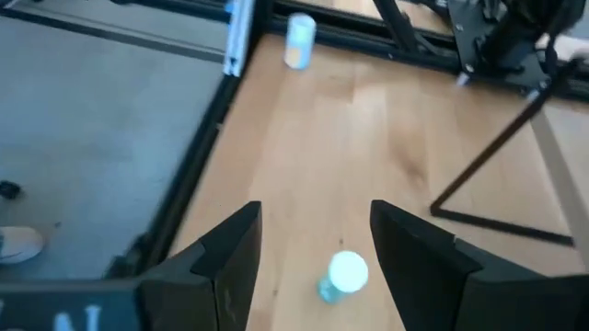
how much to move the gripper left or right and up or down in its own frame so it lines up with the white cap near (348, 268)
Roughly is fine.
right: 26 millimetres; down: 82 millimetres
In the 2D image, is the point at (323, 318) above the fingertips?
no
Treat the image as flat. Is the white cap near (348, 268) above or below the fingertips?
below
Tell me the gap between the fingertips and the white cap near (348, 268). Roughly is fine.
around 112 millimetres
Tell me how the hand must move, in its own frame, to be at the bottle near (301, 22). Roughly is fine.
left: 2 millimetres; up: 91 millimetres; forward: 306 millimetres
